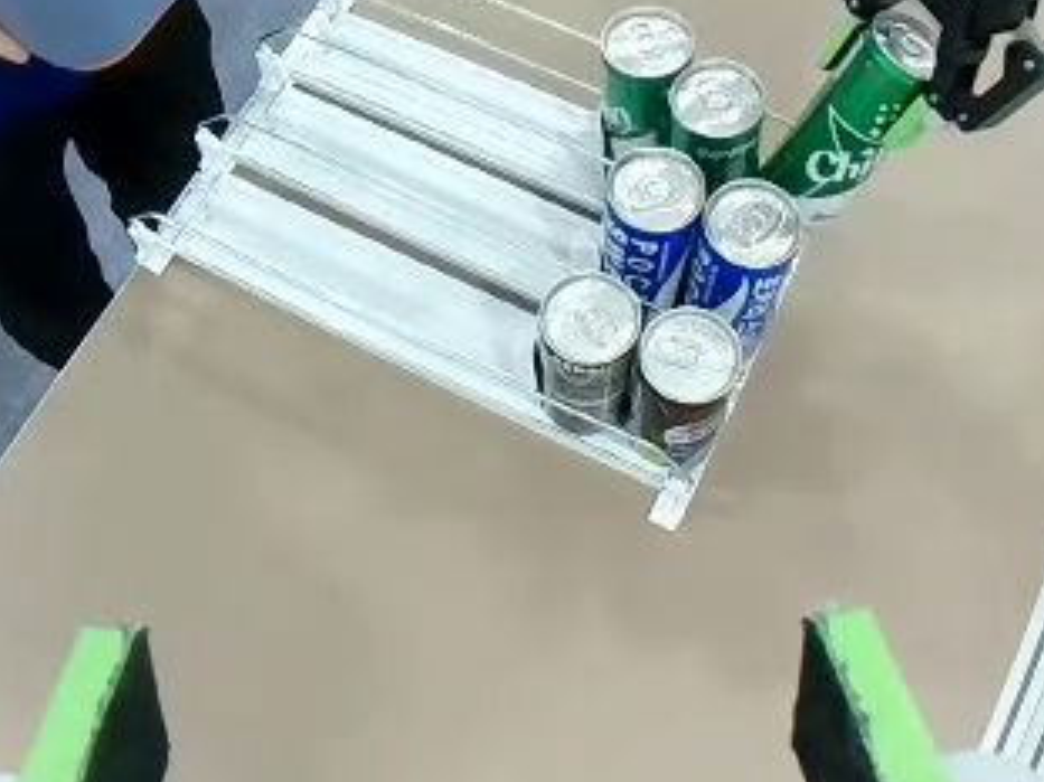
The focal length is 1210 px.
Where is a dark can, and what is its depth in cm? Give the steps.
Pixel: (689, 354)
Opposite edges: (636, 387), (733, 387)
Size in pixels = 733 − 636 = 97 px
Real size ≈ 4.8 cm
Depth = focal length × real size ÷ size in pixels = 1210 × 4.8 ÷ 97 = 59.9 cm
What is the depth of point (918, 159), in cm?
78.0
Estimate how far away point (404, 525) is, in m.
0.686
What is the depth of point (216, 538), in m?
0.685
